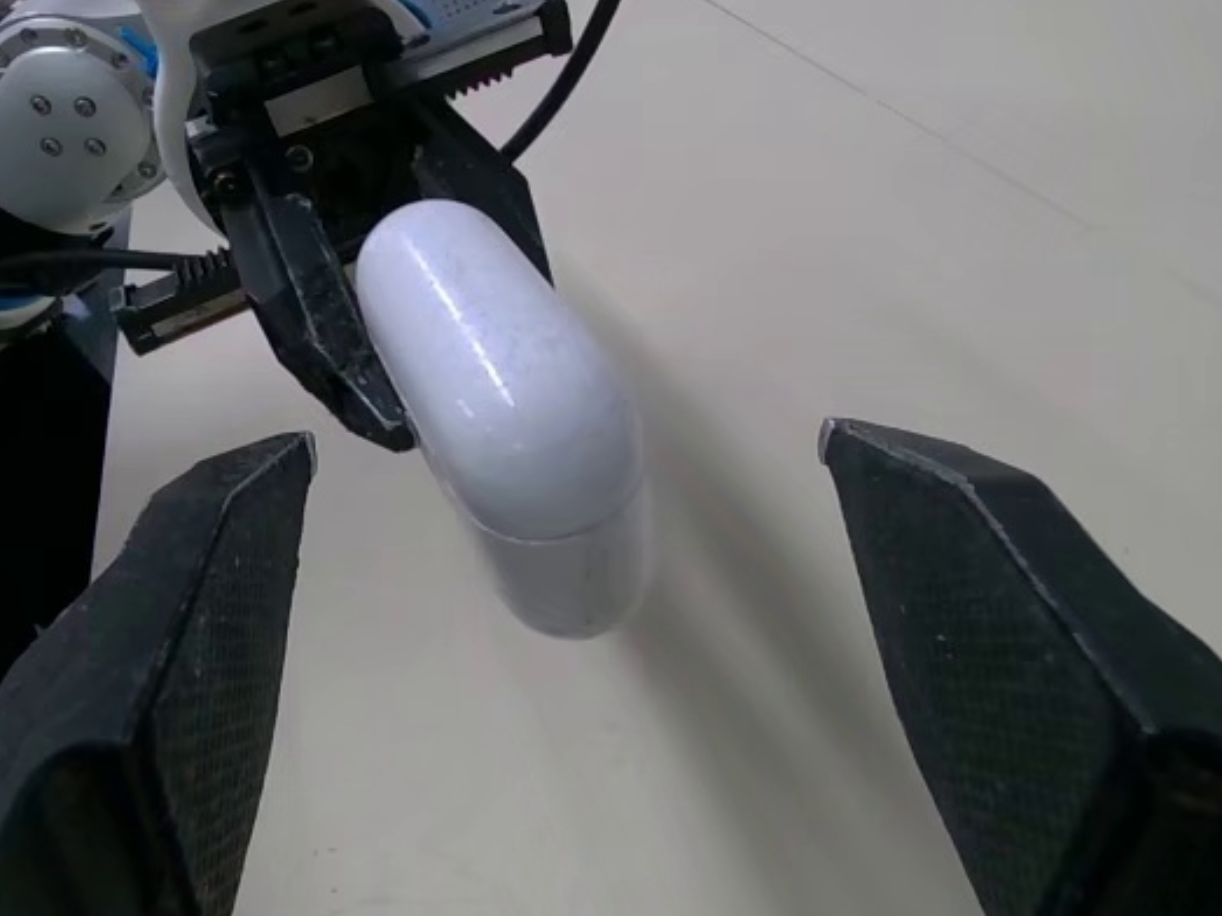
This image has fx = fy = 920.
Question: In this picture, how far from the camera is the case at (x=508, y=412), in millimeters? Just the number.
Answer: 88

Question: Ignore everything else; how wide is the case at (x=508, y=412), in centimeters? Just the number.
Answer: 2.2

